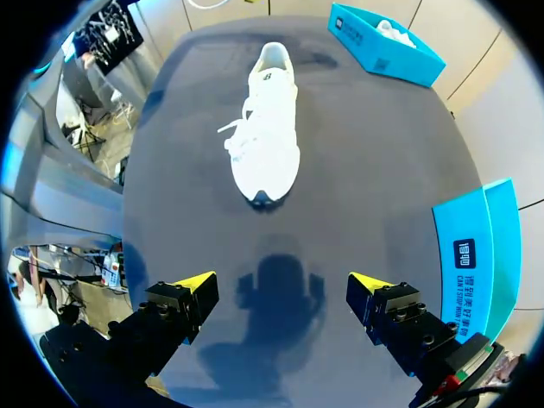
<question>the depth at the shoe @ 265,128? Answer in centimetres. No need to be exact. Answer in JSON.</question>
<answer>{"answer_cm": 23}</answer>
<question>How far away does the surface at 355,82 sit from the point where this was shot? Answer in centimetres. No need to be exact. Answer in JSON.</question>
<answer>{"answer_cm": 35}</answer>
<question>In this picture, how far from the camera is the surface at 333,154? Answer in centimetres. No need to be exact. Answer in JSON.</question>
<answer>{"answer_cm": 30}</answer>
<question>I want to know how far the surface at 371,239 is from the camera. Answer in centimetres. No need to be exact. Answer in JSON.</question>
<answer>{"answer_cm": 26}</answer>
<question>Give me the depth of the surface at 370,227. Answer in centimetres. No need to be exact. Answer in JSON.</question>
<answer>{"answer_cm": 27}</answer>
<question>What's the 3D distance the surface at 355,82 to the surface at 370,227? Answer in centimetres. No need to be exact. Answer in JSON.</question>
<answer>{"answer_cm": 37}</answer>
